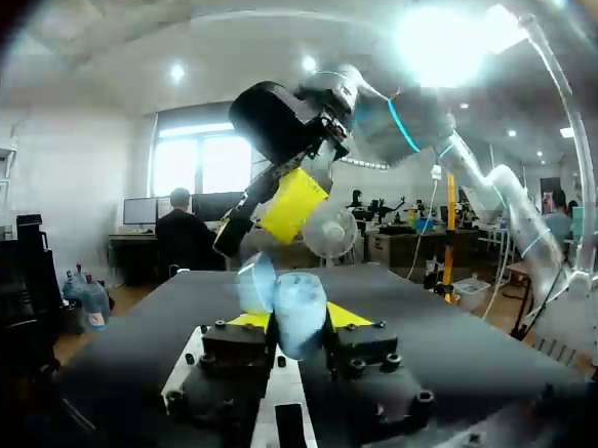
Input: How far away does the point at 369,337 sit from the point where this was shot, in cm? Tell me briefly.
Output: It's roughly 7.2 cm from the lens.
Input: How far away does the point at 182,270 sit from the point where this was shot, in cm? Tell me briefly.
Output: It's roughly 66.2 cm from the lens.
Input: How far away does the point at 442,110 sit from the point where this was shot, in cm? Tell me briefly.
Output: It's roughly 22.1 cm from the lens.
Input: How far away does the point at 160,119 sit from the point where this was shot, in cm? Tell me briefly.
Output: It's roughly 254.0 cm from the lens.
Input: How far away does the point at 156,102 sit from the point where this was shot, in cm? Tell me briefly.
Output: It's roughly 217.4 cm from the lens.
